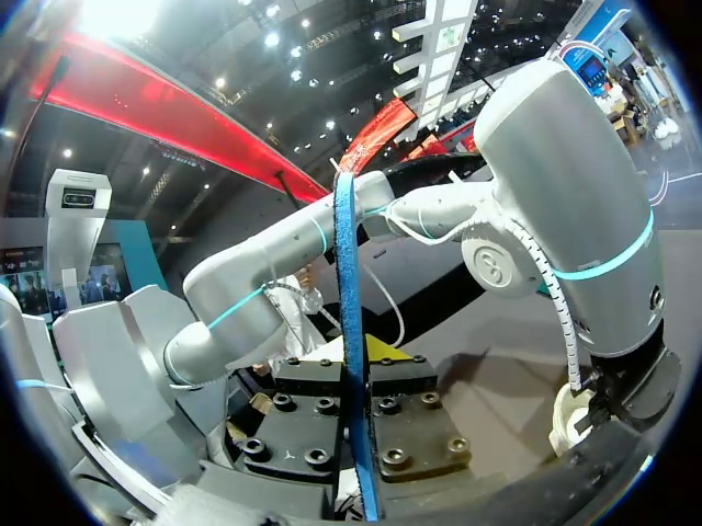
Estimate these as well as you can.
sensor-to-pixel (236, 151) distance: 4.70 meters.
camera range to pixel (450, 271): 2.48 meters.
viewer distance to pixel (357, 58): 4.31 meters.
pixel (396, 67) vs pixel (197, 210) closest: Pixel (396, 67).
